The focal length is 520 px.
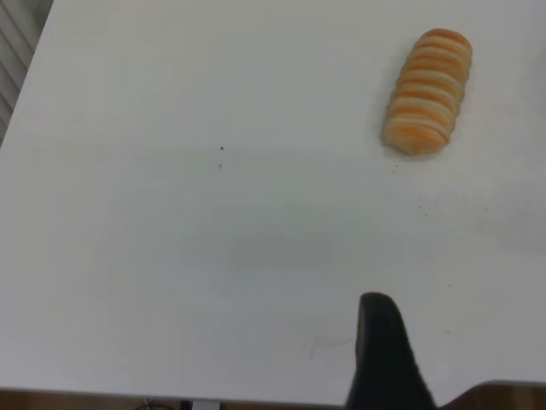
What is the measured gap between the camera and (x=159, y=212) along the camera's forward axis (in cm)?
48.2

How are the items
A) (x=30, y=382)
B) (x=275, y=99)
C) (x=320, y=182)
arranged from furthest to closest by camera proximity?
(x=275, y=99), (x=320, y=182), (x=30, y=382)

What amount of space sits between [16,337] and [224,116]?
10.81 inches

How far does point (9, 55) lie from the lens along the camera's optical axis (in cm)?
64.4

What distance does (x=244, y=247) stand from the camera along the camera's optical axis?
0.466m

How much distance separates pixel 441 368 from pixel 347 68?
1.038ft

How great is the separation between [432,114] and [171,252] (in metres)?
0.269

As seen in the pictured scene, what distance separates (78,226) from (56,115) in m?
0.132

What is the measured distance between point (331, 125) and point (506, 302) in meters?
0.230

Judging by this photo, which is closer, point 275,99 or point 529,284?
point 529,284

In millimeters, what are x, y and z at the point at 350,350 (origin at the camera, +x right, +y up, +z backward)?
(58, -113, -424)

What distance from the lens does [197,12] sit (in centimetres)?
59.7

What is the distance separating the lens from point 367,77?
0.554m

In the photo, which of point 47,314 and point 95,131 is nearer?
point 47,314

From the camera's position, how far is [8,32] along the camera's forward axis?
0.636m

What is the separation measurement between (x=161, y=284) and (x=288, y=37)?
307 mm

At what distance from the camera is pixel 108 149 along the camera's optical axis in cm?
51.4

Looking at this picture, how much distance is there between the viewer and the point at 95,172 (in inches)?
19.75

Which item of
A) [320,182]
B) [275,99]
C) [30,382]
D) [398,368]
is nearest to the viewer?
[398,368]

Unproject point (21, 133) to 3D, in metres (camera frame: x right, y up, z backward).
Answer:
(-0.255, 0.077, -0.523)

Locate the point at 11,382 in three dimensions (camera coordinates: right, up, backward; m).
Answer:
(-0.211, -0.135, -0.416)

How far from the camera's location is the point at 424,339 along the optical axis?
0.428 metres

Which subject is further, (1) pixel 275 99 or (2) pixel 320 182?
(1) pixel 275 99
